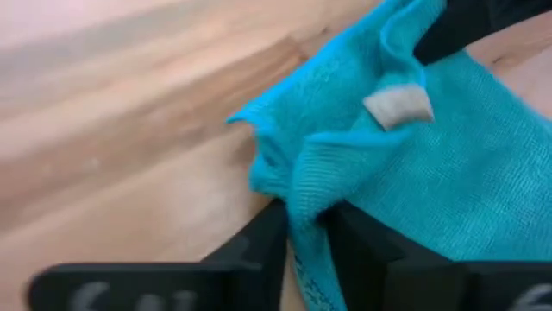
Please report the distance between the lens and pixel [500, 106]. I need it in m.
0.131 meters
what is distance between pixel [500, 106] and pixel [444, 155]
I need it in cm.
3.8 centimeters
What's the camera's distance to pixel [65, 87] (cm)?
12.8 centimeters
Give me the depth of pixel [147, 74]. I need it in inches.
5.4 inches
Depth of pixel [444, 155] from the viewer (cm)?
12.7 centimeters
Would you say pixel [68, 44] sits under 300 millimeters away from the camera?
yes
